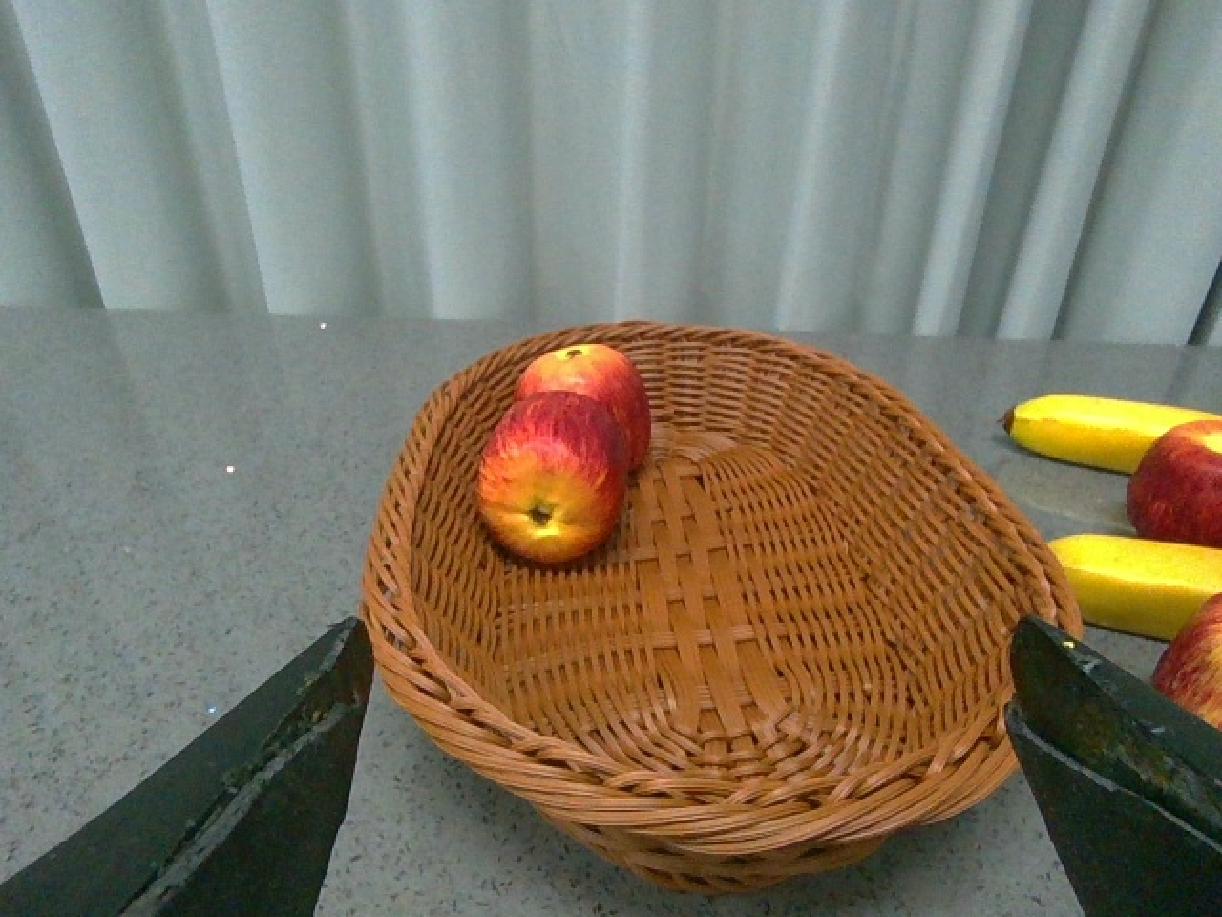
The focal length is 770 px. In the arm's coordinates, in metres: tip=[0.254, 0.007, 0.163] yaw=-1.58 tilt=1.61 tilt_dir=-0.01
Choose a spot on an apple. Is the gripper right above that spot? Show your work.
Apple: at (554, 459)
Spot straight below the gripper: below the picture
Gap right in the picture ≈ -0.029 m
Gap up in the picture ≈ 0.194 m
Picture right, in the arm's axes = (cos(yaw), sin(yaw)) = (cos(-1.58), sin(-1.58)) = (-0.009, -1.000)
Picture up, in the arm's axes = (-sin(yaw), cos(yaw)) = (1.000, -0.009)
Move = gap right * picture right + gap up * picture up = -0.029 * (-0.009, -1.000) + 0.194 * (1.000, -0.009) = (0.194, 0.027) m
Target = tip + move = (0.254, 0.007) + (0.194, 0.027) = (0.448, 0.034) m
Length of the move = sqrt(0.194^2 + 0.027^2) = 0.196 m
Lined up (within 0.02 m)? 0.196 >= 0.02, so no
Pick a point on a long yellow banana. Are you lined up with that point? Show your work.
Long yellow banana: at (1093, 430)
Spot straight below the gripper: below the picture
Gap right in the picture ≈ 0.278 m
Gap up in the picture ≈ 0.321 m
Picture right, in the arm's axes = (cos(yaw), sin(yaw)) = (cos(-1.58), sin(-1.58)) = (-0.009, -1.000)
Picture up, in the arm's axes = (-sin(yaw), cos(yaw)) = (1.000, -0.009)
Move = gap right * picture right + gap up * picture up = 0.278 * (-0.009, -1.000) + 0.321 * (1.000, -0.009) = (0.318, -0.281) m
Target = tip + move = (0.254, 0.007) + (0.318, -0.281) = (0.572, -0.274) m
Length of the move = sqrt(0.318^2 + (-0.281)^2) = 0.424 m
Lined up (within 0.02 m)? 0.424 >= 0.02, so no
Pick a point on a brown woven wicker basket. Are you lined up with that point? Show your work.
Brown woven wicker basket: at (760, 686)
Spot straight below the gripper: below the picture
Gap right in the picture ≈ 0.049 m
Gap up in the picture ≈ 0.126 m
Picture right, in the arm's axes = (cos(yaw), sin(yaw)) = (cos(-1.58), sin(-1.58)) = (-0.009, -1.000)
Picture up, in the arm's axes = (-sin(yaw), cos(yaw)) = (1.000, -0.009)
Move = gap right * picture right + gap up * picture up = 0.049 * (-0.009, -1.000) + 0.126 * (1.000, -0.009) = (0.126, -0.050) m
Target = tip + move = (0.254, 0.007) + (0.126, -0.050) = (0.380, -0.043) m
Length of the move = sqrt(0.126^2 + (-0.050)^2) = 0.136 m
Lined up (within 0.02 m)? 0.136 >= 0.02, so no
